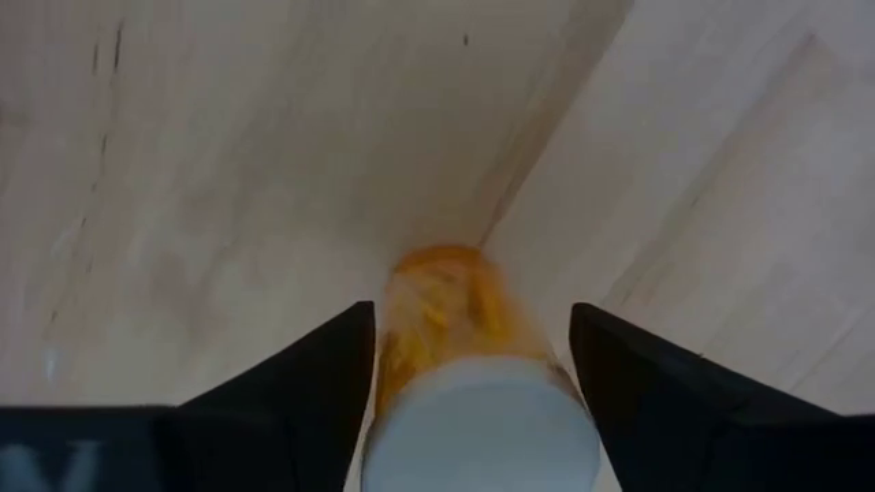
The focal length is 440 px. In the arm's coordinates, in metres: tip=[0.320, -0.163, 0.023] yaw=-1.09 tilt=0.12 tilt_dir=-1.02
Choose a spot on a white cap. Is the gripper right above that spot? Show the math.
White cap: at (484, 429)
Where the gripper would land: (481, 327)
Offset right in the image ≈ -0.008 m
Offset up in the image ≈ 0.002 m
Image right, in the arm's axes = (cos(yaw), sin(yaw)) = (cos(-1.09), sin(-1.09)) = (0.462, -0.887)
Image up, in the arm's axes = (-sin(yaw), cos(yaw)) = (0.887, 0.462)
Move = offset right × image right + offset up × image up = -0.008 × (0.462, -0.887) + 0.002 × (0.887, 0.462) = (-0.002, 0.008) m
Goal = tip + move = (0.320, -0.163) + (-0.002, 0.008) = (0.318, -0.155) m
Distance to move = √((-0.002)² + 0.008²) = 0.008 m
Lined up (within 0.02 m)? 0.008 < 0.02, so yes
